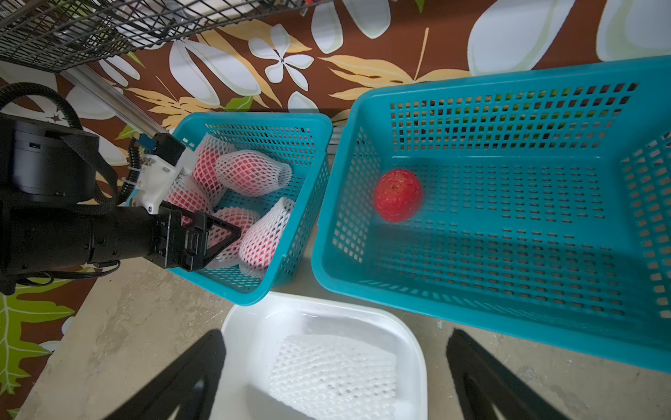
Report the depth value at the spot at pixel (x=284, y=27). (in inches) About 12.2 in.
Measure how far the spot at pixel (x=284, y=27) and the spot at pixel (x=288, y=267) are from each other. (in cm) About 29.8 cm.
